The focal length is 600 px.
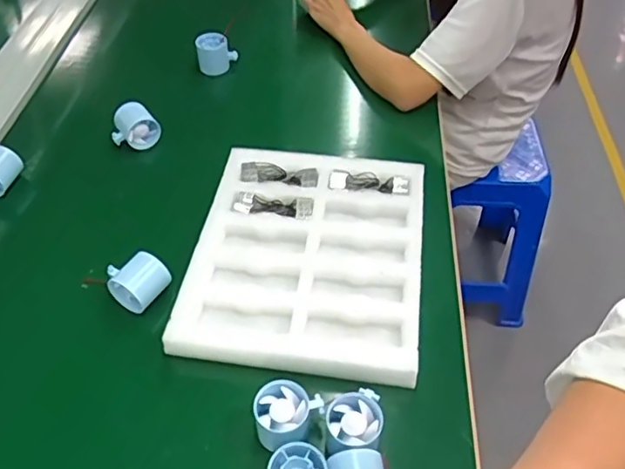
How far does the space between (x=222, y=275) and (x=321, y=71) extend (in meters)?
0.946

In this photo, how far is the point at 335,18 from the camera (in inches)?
43.77

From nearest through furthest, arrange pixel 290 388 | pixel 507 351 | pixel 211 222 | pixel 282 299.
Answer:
pixel 290 388, pixel 282 299, pixel 211 222, pixel 507 351

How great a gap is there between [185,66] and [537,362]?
1280 millimetres

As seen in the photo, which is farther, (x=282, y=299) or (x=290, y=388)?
(x=282, y=299)

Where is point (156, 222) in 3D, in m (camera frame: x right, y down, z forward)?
(-0.252, -0.019, 0.964)

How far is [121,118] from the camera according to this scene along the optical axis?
941mm

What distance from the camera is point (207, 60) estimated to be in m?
1.084

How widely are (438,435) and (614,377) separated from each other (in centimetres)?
33.8

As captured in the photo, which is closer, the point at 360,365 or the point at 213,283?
the point at 360,365

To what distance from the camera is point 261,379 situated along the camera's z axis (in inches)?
26.22

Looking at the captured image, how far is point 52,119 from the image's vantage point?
3.113 ft

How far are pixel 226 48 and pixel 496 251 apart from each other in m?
1.104

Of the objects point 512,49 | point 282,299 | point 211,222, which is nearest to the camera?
point 282,299

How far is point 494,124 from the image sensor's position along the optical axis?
1.193 m

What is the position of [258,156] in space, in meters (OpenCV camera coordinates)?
(-0.078, -0.113, 0.864)

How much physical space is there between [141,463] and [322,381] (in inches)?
8.10

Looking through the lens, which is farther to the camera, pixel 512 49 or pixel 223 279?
pixel 512 49

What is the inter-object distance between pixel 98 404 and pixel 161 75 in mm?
583

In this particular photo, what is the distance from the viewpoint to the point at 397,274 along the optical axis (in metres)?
0.728

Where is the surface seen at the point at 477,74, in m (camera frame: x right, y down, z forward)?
(0.285, -0.277, 1.034)

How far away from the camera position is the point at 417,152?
1.075 m

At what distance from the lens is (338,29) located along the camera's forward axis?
1111mm
